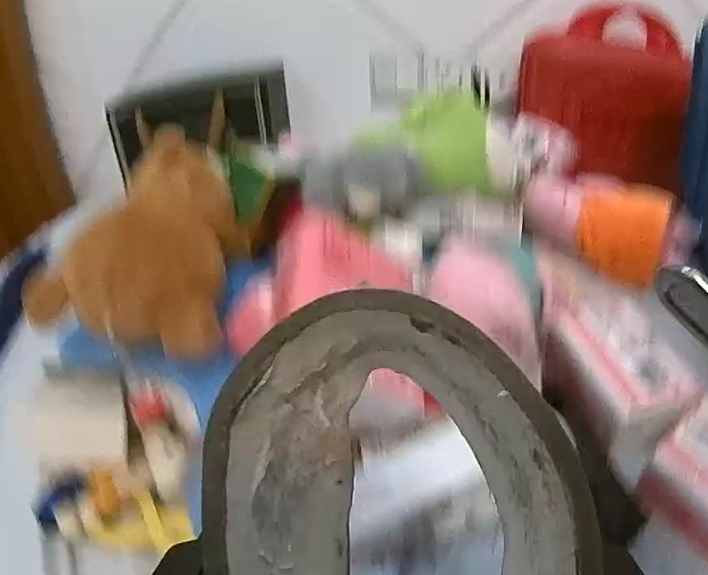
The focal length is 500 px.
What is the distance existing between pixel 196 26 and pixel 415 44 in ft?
1.131

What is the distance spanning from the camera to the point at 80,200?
3.042 ft

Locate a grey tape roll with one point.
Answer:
(300,549)

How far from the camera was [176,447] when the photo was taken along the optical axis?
1.111 ft

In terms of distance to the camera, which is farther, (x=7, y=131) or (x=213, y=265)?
(x=7, y=131)

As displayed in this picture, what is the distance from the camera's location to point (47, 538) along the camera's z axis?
330 millimetres

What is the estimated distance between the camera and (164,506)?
336 millimetres

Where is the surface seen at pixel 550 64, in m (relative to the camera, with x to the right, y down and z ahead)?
(0.262, -0.321, 0.603)

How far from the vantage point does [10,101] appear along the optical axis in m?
0.683

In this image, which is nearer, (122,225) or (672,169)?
(122,225)

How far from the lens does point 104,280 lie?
32.0 centimetres

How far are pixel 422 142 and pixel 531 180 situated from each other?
131mm

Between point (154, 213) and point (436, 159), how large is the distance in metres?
0.282

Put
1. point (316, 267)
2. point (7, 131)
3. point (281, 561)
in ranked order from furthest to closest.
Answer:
point (7, 131) → point (316, 267) → point (281, 561)

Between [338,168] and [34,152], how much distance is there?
26.05 inches

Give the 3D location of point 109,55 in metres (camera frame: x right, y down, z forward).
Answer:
(-0.394, -0.387, 0.671)

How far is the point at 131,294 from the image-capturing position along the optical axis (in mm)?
326

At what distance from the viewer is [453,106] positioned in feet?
1.637
